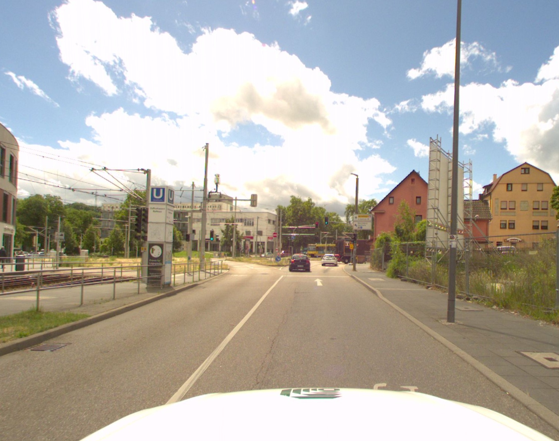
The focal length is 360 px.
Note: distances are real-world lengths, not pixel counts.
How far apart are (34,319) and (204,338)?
12.2 feet

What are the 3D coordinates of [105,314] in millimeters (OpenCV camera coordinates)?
(-3958, 2154, 8542)

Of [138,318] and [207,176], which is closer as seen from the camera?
[138,318]

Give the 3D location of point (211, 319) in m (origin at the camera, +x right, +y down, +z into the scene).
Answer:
(-1.51, 2.26, 8.33)

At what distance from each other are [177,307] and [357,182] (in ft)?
78.3

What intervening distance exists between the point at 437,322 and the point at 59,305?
895 centimetres

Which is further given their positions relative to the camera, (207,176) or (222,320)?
(207,176)

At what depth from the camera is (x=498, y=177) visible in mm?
65893

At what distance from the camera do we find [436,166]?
19.8 metres

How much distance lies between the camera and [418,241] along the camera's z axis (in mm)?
29352

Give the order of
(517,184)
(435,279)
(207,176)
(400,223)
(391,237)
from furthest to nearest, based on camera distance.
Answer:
(517,184), (400,223), (391,237), (207,176), (435,279)

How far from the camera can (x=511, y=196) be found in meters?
57.3

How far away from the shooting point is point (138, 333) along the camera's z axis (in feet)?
22.5

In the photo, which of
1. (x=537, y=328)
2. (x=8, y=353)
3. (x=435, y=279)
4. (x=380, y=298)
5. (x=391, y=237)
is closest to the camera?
(x=8, y=353)

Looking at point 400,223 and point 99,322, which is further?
point 400,223

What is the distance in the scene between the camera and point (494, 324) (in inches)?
277

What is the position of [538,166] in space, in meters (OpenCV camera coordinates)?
(41.73, -8.61, 56.40)

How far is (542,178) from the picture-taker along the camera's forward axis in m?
56.1

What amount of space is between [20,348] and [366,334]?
5.72 m

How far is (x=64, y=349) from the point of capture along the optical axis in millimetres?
5818

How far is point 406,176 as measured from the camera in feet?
138

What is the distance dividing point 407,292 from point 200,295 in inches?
289

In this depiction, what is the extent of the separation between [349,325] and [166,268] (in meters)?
9.87
